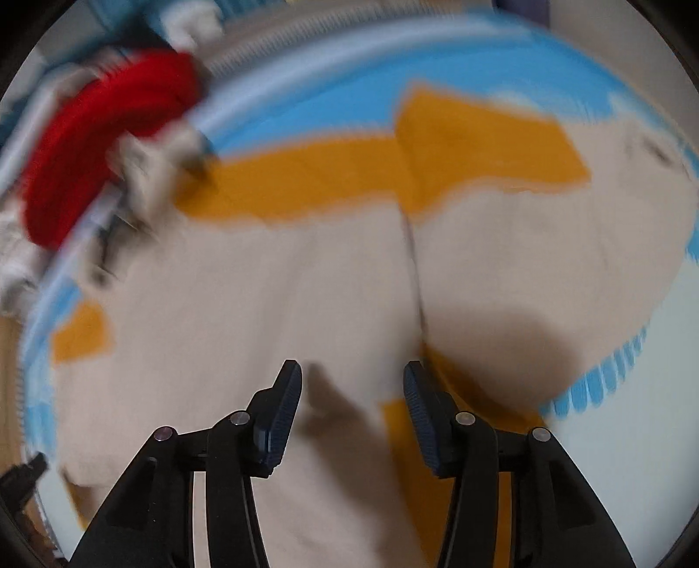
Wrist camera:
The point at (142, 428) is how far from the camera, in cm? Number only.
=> 15.9
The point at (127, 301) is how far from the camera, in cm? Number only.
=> 21.3
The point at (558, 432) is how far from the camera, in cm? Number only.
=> 10.7
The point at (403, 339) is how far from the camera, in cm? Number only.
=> 14.6
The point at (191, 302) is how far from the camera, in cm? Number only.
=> 19.6
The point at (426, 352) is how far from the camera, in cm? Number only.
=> 13.7
